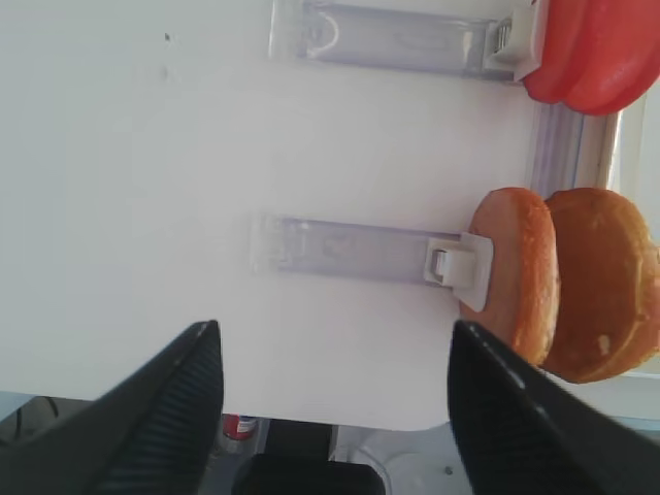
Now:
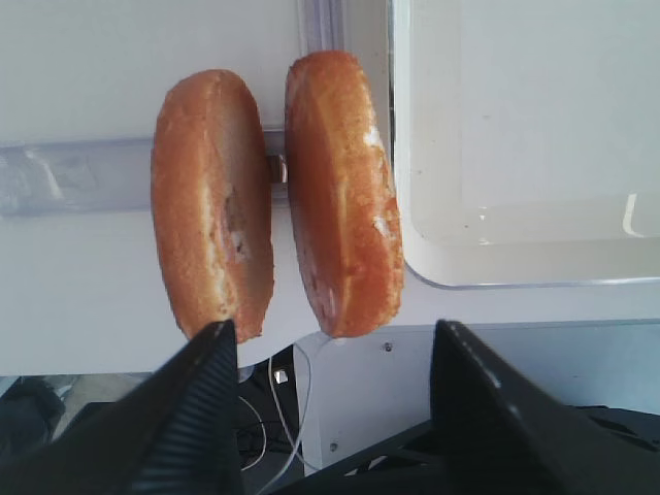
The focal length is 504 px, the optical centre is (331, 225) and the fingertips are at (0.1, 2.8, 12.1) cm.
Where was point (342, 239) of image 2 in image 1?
[636, 295]
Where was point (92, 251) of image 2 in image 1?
[336, 308]
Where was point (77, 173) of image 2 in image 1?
[340, 246]
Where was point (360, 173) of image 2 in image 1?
[649, 256]
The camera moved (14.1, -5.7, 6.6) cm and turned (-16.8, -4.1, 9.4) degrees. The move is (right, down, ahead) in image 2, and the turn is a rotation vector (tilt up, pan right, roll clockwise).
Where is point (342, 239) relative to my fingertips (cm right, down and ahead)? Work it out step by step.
Match in image 1: (636, 295)
Lens distortion: small
With the camera's turn undone = (636, 295) rotated by (16.8, 4.1, -9.4) degrees = (689, 89)
Disparity in x = 689 - 342 = 347 px
Pixels from centre = 689 - 331 = 358 px
Depth = (focal length * move right - pixels from centre * move ahead) / disparity = (504 * 14.1 - 358 * 6.6) / 347 = (7106.4 - 2362.8) / 347 = 4743.6 / 347 = 13.7 cm
Right of the camera = (x - centre x) * depth / focal length = (342 - 331) * 13.7 / 504 = 0.3 cm
Down from the camera = (y - centre y) * depth / focal length = (239 - 225) * 13.7 / 504 = 0.4 cm
From the fingertips = (right, down, depth) - fingertips = (0.3, 0.4, 13.7) - (0.1, 2.8, 12.1) = (0.2, -2.4, 1.6) cm
Is that point where the fingertips would close? no
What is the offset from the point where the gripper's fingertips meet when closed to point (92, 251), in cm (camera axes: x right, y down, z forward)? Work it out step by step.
Match in image 1: (336, 308)
Lens distortion: small
With the camera's turn undone = (336, 308) rotated by (16.8, 4.1, -9.4) degrees = (373, 155)
Disparity in x = 373 - 92 = 281 px
Pixels from centre = 373 - 331 = 42 px
Depth = (focal length * move right - pixels from centre * move ahead) / disparity = (504 * 14.1 - 42 * 6.6) / 281 = (7106.4 - 277.2) / 281 = 6829.2 / 281 = 24.3 cm
Right of the camera = (x - centre x) * depth / focal length = (92 - 331) * 24.3 / 504 = -11.5 cm
Down from the camera = (y - centre y) * depth / focal length = (251 - 225) * 24.3 / 504 = 1.3 cm
From the fingertips = (right, down, depth) - fingertips = (-11.5, 1.3, 24.3) - (0.1, 2.8, 12.1) = (-11.6, -1.5, 12.2) cm
Is that point where the fingertips would close? no
